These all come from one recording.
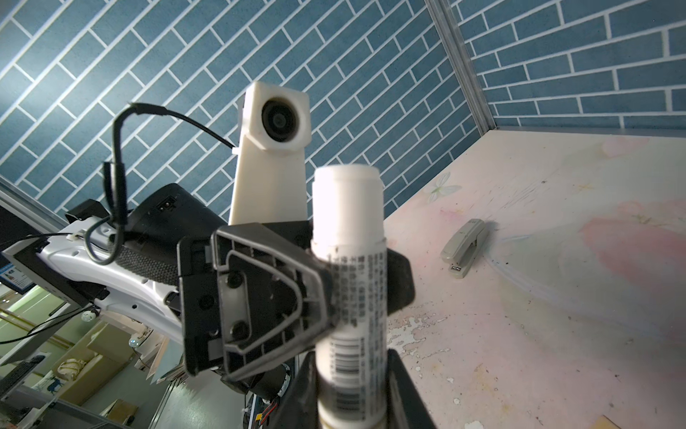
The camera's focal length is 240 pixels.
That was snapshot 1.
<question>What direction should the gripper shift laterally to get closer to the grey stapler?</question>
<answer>right</answer>
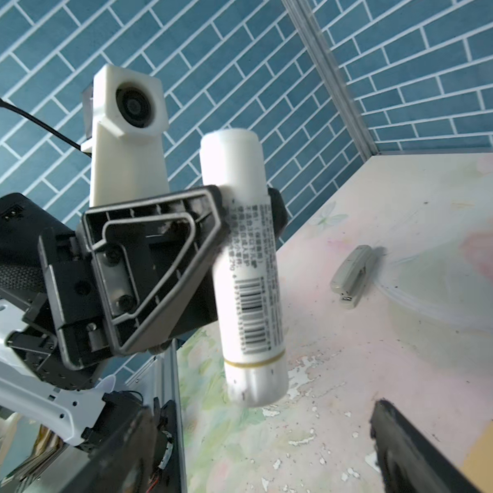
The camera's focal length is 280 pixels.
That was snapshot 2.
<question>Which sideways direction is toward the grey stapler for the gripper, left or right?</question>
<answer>right</answer>
